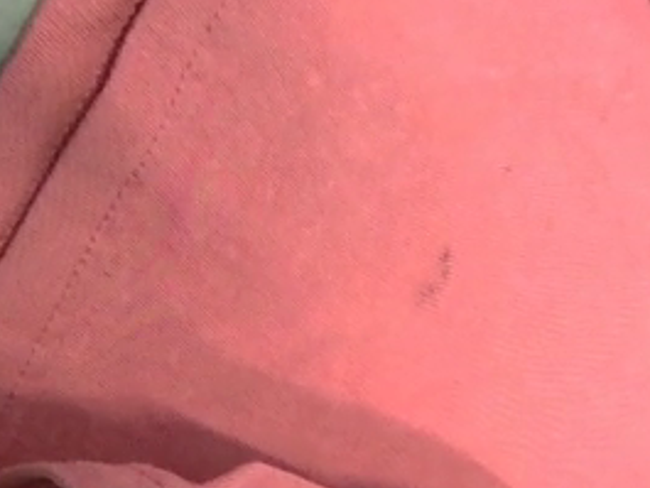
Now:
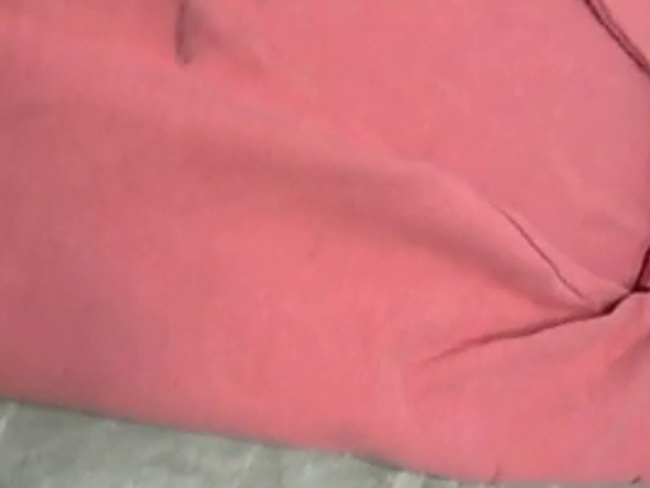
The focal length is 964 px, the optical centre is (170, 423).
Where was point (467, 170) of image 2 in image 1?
[582, 474]
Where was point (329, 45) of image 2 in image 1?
[481, 349]
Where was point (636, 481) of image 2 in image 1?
out of view
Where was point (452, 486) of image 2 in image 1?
out of view
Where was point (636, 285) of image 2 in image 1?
out of view
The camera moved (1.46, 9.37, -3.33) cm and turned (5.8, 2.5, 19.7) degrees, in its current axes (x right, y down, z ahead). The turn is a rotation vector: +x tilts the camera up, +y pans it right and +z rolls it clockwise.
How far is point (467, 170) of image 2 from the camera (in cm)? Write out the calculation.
Match in image 1: (582, 474)
Lens distortion: small
With the camera's turn undone = (582, 474) rotated by (-5.8, -2.5, -19.7) degrees = (545, 436)
Parallax in y = 436 − 170 = 266 px
Pixels from centre = 436 − 423 = 13 px
Depth = (focal length × move down − pixels from centre × move ahead) ÷ parallax = (964 × 9.37 − 13 × (-3.33)) ÷ 266 = (9032.68 − (-43.29)) ÷ 266 = 9075.97 ÷ 266 = 34.1 cm
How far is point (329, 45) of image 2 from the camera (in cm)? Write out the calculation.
Match in image 1: (481, 349)
Lens distortion: small
With the camera's turn undone = (481, 349) rotated by (-5.8, -2.5, -19.7) degrees = (408, 354)
Parallax in y = 354 − 45 = 309 px
Pixels from centre = 354 − 423 = -69 px
Depth = (focal length × move down − pixels from centre × move ahead) ÷ parallax = (964 × 9.37 − (-69) × (-3.33)) ÷ 309 = (9032.68 − 229.77) ÷ 309 = 8802.91 ÷ 309 = 28.5 cm
